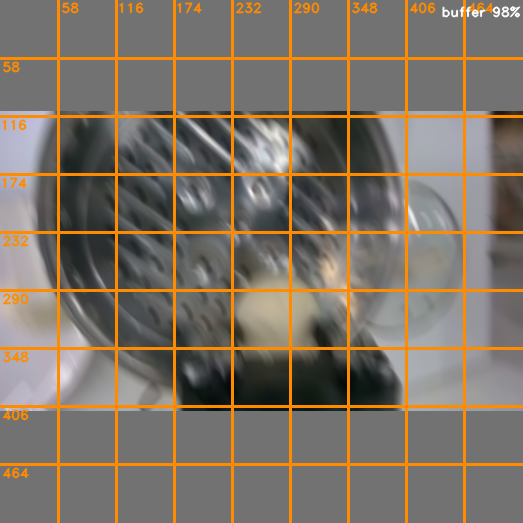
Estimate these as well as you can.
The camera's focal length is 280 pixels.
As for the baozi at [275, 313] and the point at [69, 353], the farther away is the point at [69, 353].
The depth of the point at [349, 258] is 32 cm.
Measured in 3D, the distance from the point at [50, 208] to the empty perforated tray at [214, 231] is 14 cm.
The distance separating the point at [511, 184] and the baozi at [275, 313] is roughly 234 cm.
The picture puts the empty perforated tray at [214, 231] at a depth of 28 cm.
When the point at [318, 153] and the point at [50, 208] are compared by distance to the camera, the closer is the point at [50, 208].
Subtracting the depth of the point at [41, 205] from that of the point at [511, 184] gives 161 cm.
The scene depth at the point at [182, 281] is 28 cm.
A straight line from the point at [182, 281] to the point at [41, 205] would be 13 cm long.
